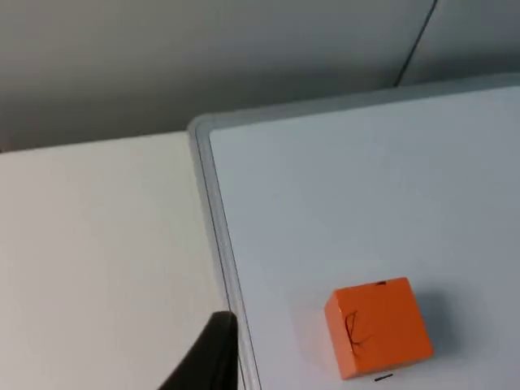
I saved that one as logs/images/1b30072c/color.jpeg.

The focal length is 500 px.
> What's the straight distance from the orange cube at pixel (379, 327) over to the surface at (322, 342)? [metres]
Around 0.061 metres, point to point.
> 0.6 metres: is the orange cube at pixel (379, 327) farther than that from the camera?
No
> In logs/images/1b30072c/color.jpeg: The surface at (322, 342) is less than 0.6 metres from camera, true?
Yes
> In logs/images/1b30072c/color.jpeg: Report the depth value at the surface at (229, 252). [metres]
It's 0.397 metres away.
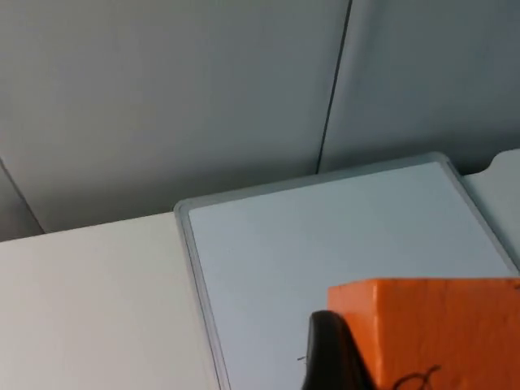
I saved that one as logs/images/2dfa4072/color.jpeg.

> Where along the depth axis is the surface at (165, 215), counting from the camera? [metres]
It's about 0.664 metres away.
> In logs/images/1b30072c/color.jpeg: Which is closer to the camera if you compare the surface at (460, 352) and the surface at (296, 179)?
The surface at (460, 352), by the look of it.
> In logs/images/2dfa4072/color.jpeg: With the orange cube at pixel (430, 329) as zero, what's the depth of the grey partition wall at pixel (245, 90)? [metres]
0.492 metres.
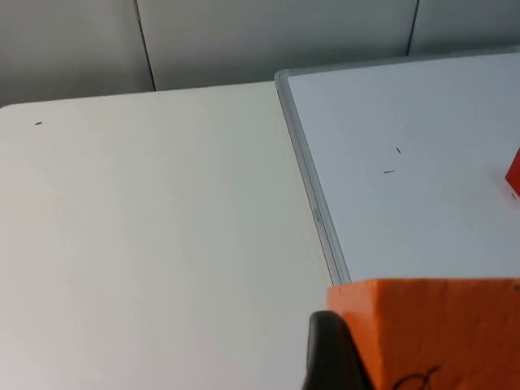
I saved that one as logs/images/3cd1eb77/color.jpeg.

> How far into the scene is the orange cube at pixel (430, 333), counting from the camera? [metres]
About 0.095 metres from the camera.
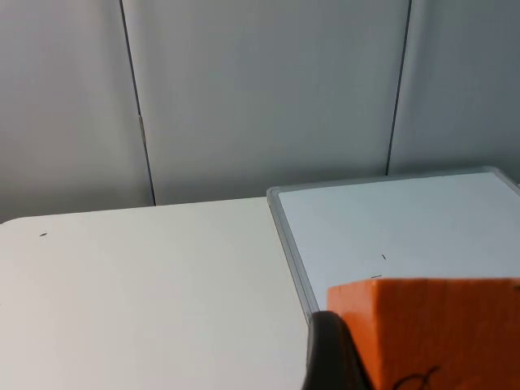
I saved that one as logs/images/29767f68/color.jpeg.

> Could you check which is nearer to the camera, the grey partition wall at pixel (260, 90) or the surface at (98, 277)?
That would be the surface at (98, 277).
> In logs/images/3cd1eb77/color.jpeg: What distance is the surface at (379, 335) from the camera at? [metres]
Depth: 0.096 metres.
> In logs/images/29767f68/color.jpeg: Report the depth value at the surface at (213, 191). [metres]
Around 0.864 metres.
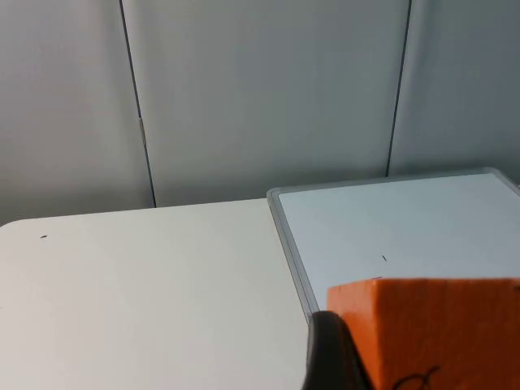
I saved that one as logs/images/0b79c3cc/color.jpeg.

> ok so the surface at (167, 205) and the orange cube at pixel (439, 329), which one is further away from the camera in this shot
That's the surface at (167, 205).
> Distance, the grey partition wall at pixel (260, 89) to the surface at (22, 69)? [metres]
Around 0.342 metres, point to point.
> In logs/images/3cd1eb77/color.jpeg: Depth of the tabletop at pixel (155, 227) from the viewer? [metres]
Depth: 0.564 metres.
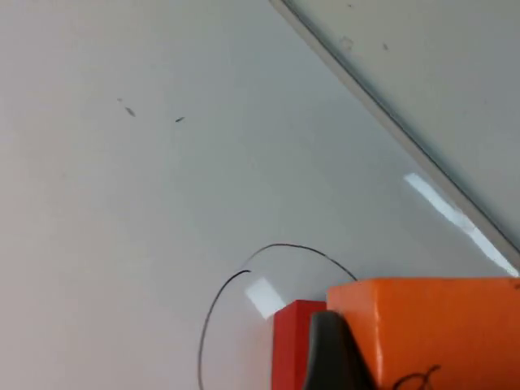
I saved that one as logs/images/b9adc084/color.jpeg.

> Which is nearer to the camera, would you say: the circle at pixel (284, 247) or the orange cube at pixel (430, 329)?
The nearer one is the orange cube.
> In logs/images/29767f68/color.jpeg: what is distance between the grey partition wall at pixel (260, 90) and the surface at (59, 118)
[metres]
Approximately 0.309 metres.
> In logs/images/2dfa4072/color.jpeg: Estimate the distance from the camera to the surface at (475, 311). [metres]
Its depth is about 0.094 metres.
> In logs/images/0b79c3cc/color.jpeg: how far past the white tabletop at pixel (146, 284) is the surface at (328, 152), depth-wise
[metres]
by 0.195 metres
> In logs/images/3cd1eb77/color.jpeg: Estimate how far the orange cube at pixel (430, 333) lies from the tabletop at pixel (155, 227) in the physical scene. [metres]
Roughly 0.493 metres.
